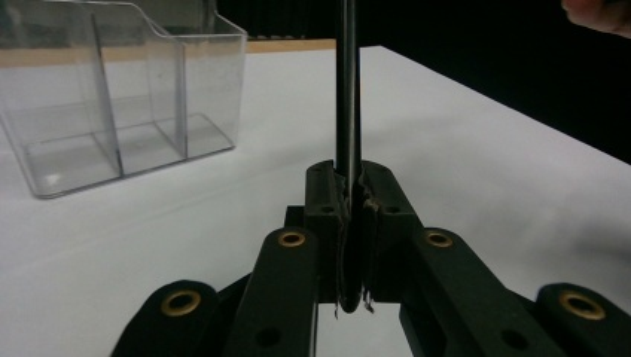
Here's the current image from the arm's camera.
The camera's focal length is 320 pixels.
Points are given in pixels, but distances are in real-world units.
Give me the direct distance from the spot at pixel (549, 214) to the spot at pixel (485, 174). 2.4 in
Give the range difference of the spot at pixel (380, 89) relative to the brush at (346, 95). 13.4 in
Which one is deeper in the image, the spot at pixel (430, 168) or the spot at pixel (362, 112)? the spot at pixel (362, 112)
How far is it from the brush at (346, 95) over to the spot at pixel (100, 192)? 6.8 in
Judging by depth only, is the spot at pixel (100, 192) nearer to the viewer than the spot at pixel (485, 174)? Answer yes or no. yes
